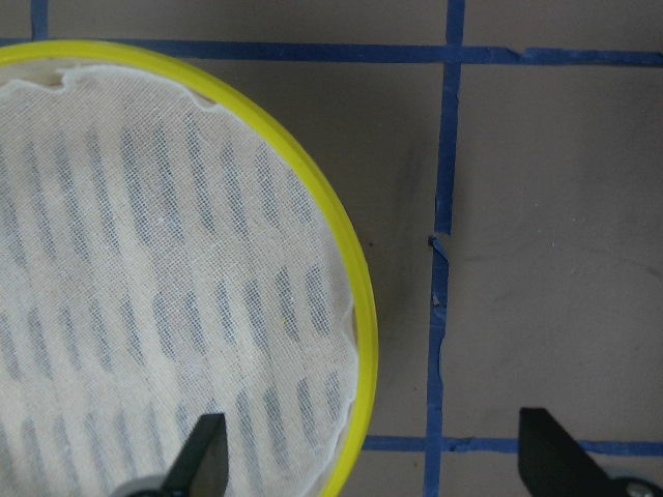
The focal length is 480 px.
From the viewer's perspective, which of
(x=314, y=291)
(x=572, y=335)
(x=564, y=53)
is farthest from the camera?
(x=572, y=335)

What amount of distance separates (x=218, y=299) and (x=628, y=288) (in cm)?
24.4

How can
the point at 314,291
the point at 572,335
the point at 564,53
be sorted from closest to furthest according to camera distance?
1. the point at 314,291
2. the point at 564,53
3. the point at 572,335

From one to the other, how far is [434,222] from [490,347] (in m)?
0.086

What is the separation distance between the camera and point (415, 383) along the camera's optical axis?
0.302 meters

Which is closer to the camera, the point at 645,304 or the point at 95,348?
the point at 95,348

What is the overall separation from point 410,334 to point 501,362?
0.059m

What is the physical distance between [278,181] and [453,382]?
0.595 ft

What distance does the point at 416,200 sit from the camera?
287mm

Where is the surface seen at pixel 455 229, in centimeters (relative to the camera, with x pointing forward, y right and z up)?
(28.9, 7.3, 1.2)

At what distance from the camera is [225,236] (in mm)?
206

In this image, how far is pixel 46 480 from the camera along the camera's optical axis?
220mm

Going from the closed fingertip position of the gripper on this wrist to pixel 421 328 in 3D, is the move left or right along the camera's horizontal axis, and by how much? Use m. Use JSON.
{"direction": "right", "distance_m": 0.042}

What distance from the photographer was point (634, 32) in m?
0.274

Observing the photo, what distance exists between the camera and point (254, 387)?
214 mm

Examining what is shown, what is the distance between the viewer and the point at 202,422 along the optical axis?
5.42 inches

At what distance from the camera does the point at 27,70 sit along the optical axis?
0.190 meters

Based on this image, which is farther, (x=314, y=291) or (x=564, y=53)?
(x=564, y=53)

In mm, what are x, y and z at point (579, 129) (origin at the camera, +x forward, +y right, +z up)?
(281, 143, 69)

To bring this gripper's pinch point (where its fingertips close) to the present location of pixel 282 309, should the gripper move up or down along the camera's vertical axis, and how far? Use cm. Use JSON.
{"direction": "up", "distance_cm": 3.1}

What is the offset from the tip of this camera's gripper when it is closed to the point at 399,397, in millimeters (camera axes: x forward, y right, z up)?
(143, 29, -36)

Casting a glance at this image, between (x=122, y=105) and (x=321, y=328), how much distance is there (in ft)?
0.404

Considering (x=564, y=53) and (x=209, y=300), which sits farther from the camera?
(x=564, y=53)

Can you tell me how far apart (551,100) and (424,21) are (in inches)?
3.42

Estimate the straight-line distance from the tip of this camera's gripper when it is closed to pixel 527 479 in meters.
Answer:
0.050

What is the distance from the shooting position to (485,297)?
0.965 ft

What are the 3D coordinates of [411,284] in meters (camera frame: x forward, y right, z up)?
(0.294, 0.048, -0.022)
